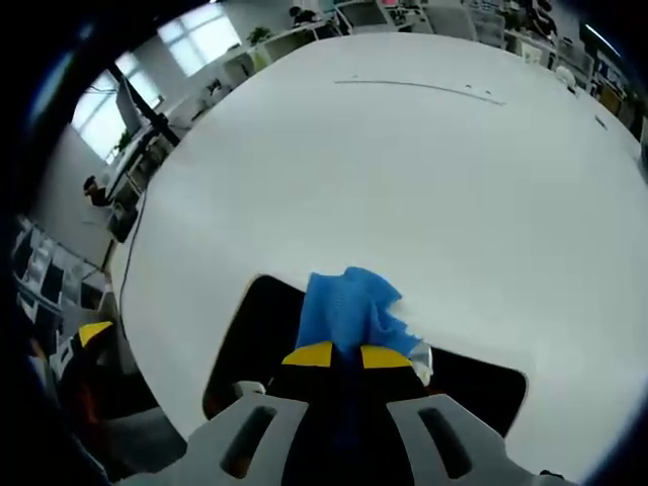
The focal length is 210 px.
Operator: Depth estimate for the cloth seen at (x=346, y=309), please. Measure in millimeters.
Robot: 108
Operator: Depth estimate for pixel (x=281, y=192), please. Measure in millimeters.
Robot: 210
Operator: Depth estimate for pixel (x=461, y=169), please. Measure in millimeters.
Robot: 168
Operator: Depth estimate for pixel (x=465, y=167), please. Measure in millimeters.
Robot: 167
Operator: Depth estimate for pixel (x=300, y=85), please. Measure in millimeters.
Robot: 349
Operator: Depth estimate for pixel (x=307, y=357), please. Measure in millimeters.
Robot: 88
